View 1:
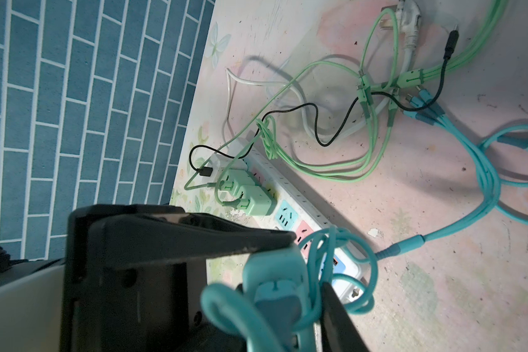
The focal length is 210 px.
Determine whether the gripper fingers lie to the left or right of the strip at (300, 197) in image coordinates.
Left
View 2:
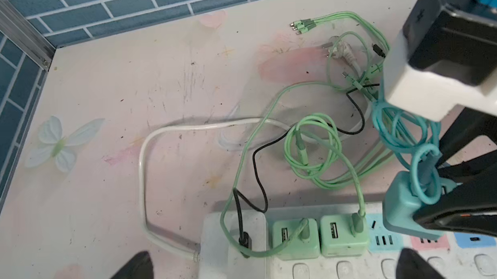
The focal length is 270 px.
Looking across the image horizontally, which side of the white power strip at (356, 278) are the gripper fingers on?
Left
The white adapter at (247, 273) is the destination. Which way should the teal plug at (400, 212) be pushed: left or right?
Left
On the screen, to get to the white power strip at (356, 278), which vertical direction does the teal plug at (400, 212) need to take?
Down
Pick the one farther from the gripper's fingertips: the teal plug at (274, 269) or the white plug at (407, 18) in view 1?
The white plug
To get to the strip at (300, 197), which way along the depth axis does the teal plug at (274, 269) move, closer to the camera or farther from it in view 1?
Farther
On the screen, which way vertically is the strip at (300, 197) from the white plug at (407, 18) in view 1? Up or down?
Down
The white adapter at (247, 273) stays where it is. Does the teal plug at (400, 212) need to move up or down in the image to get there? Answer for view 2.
Down
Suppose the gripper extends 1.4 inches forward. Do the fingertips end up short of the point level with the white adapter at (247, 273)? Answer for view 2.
Yes
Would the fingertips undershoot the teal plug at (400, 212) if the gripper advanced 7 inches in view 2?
No
